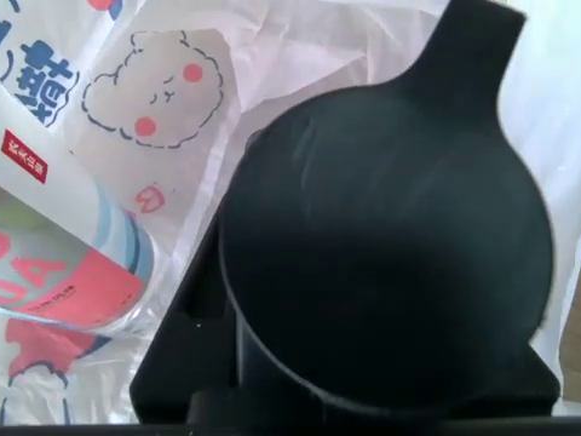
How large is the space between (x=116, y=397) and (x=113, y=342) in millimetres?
28

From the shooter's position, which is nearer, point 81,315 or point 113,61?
point 81,315

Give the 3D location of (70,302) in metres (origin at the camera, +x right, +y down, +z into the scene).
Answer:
(-0.075, 0.029, 0.132)

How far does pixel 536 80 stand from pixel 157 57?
234mm

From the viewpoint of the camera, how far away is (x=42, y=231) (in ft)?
0.342

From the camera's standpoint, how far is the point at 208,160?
0.805ft

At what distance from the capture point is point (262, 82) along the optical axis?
0.257 metres

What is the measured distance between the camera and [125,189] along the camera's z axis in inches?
9.17

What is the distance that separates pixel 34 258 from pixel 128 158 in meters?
0.143

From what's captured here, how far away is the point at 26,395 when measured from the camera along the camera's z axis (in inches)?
7.63

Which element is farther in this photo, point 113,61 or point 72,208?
point 113,61

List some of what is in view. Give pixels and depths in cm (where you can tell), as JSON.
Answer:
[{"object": "bag", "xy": [171, 84], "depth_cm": 24.8}, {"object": "dark box", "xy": [378, 242]}]

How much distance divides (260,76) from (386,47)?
3.20 inches

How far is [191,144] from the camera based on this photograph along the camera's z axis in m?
0.246

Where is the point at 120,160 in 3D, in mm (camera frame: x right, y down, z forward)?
(-103, -35, 235)

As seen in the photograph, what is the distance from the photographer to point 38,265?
0.108 metres

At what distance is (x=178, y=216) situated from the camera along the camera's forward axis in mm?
233
